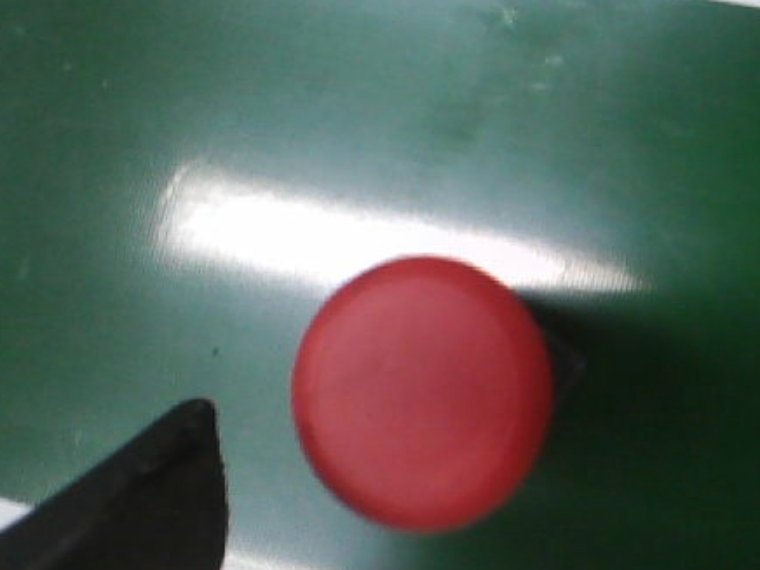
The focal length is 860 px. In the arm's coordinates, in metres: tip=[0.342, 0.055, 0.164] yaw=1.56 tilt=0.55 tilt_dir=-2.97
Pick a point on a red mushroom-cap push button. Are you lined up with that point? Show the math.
Red mushroom-cap push button: at (422, 393)
Where the gripper would land: (520, 460)
Gap right in the picture ≈ -0.014 m
Gap up in the picture ≈ 0.009 m
Picture right, in the arm's axes = (cos(yaw), sin(yaw)) = (cos(1.56), sin(1.56)) = (0.011, 1.000)
Picture up, in the arm's axes = (-sin(yaw), cos(yaw)) = (-1.000, 0.011)
Move = gap right · picture right + gap up · picture up = -0.014 · (0.011, 1.000) + 0.009 · (-1.000, 0.011) = (-0.009, -0.014) m
Target = tip + move = (0.342, 0.055) + (-0.009, -0.014) = (0.333, 0.041) m
Distance to move = √((-0.009)² + (-0.014)²) = 0.017 m
Lined up (within 0.02 m)? 0.017 < 0.02, so yes
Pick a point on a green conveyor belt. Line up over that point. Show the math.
Green conveyor belt: at (644, 142)
Where the gripper would land: (520, 460)
Gap right in the picture ≈ 0.022 m
Gap up in the picture ≈ 0.064 m
Picture right, in the arm's axes = (cos(yaw), sin(yaw)) = (cos(1.56), sin(1.56)) = (0.011, 1.000)
Picture up, in the arm's axes = (-sin(yaw), cos(yaw)) = (-1.000, 0.011)
Move = gap right · picture right + gap up · picture up = 0.022 · (0.011, 1.000) + 0.064 · (-1.000, 0.011) = (-0.064, 0.023) m
Target = tip + move = (0.342, 0.055) + (-0.064, 0.023) = (0.278, 0.078) m
Distance to move = √((-0.064)² + 0.023²) = 0.068 m
Lined up before the move (within 0.02 m)? 0.068 ≥ 0.02, so no
